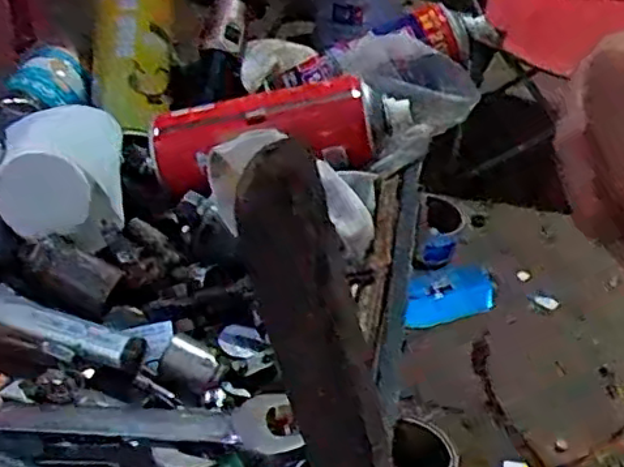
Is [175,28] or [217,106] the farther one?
[175,28]

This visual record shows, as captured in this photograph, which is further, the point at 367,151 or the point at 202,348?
the point at 367,151

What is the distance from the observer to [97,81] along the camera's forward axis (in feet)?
1.962

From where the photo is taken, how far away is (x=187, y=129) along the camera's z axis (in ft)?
1.736

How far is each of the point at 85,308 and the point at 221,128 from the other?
16.2 cm

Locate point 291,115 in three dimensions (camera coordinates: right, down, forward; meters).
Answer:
(-0.014, -0.084, 0.524)

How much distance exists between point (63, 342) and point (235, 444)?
0.119m

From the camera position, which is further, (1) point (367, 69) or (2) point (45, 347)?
(1) point (367, 69)

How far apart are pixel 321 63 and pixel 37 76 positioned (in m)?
0.227

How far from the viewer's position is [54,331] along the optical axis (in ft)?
1.354

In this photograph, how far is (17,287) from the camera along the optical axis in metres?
0.455

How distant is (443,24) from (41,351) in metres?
0.389

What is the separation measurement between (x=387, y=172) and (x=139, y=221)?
0.186 meters

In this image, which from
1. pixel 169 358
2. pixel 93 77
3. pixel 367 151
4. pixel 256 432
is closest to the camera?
pixel 256 432

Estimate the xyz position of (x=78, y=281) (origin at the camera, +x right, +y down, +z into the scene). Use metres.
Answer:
(-0.146, 0.030, 0.456)

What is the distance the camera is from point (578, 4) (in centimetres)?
100.7

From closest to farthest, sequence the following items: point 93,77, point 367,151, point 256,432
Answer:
point 256,432 < point 367,151 < point 93,77

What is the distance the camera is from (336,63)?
58.2cm

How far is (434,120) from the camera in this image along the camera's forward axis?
556mm

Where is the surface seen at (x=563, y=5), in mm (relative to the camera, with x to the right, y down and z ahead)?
(340, -308, 1011)

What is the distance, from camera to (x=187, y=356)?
1.381 feet

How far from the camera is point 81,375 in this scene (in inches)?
16.00

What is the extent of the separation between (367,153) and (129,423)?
26.4 cm
